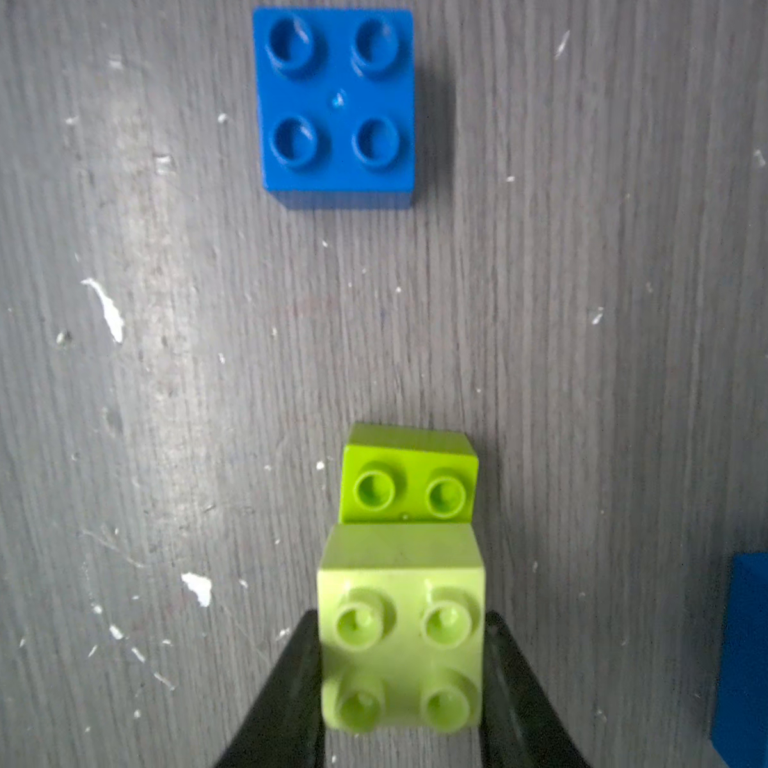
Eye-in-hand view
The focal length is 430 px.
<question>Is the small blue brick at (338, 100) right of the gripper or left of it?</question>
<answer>Left.</answer>
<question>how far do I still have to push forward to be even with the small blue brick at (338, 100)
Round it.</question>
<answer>4 centimetres.</answer>
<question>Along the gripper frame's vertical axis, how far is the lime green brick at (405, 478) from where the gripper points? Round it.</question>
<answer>3 centimetres up.</answer>
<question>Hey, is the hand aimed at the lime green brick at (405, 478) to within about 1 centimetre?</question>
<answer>No.</answer>
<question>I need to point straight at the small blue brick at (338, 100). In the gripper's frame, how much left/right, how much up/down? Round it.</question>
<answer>2 centimetres left and 10 centimetres up.</answer>
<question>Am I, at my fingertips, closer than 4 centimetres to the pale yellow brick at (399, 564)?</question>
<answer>Yes.</answer>
